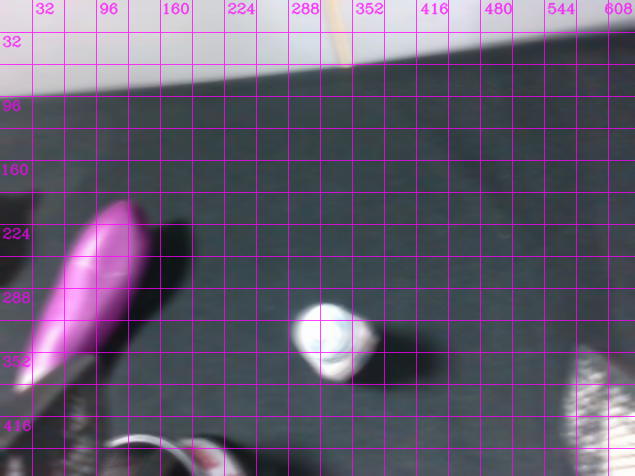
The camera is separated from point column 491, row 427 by 0.389 m.
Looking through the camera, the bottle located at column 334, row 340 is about 0.341 m away.
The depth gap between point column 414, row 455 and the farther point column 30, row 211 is 0.104 m.
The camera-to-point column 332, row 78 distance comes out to 0.482 m.
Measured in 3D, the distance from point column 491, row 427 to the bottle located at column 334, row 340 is 0.129 m.
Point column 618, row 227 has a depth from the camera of 0.410 m.
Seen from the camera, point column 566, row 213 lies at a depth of 0.419 m.
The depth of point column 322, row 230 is 0.446 m.
